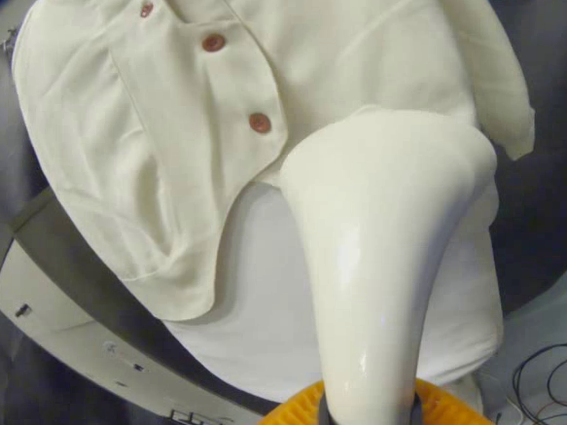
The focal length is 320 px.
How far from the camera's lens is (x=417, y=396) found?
0.098 metres

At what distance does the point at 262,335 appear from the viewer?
319 mm

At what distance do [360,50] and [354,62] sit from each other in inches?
0.41

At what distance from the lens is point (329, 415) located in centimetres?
9.7

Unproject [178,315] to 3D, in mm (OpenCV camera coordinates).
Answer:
(-127, 127, 335)

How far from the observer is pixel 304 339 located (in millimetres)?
305

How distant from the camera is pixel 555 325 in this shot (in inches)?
29.07

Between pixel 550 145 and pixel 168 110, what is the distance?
28.07 inches

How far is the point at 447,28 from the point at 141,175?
259 mm

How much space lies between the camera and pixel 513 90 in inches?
7.57

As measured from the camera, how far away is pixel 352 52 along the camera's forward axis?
0.568 ft

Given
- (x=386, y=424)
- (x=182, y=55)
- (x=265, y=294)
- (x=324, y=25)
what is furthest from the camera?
(x=265, y=294)

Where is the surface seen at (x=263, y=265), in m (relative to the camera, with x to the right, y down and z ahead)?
(-0.018, 0.051, 0.267)

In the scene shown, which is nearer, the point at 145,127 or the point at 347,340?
the point at 347,340

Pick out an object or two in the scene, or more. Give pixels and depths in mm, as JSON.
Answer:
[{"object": "white underlayer", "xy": [259, 318], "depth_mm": 304}, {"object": "garment steamer", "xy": [380, 260], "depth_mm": 104}, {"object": "hanging cream shirt", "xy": [230, 65], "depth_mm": 191}]

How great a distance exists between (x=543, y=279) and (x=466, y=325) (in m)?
0.871

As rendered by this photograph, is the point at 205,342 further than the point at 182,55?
Yes

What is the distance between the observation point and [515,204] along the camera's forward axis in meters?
0.612
